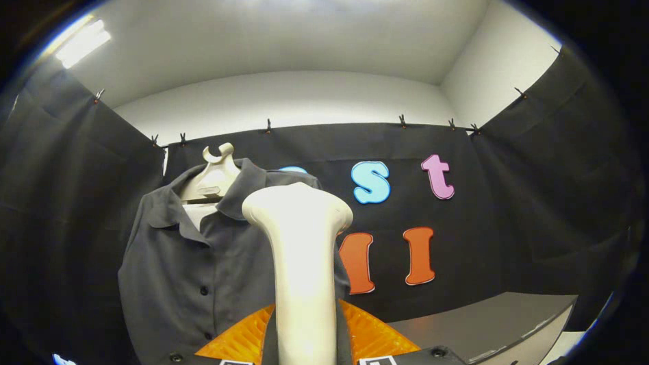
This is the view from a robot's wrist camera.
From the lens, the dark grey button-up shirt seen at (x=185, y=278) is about 294 millimetres away.
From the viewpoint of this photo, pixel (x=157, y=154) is 1198 millimetres away.
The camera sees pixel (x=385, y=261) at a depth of 1004 millimetres.
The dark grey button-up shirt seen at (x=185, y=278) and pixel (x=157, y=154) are 1332 millimetres apart.
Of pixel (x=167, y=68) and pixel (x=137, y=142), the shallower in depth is pixel (x=137, y=142).
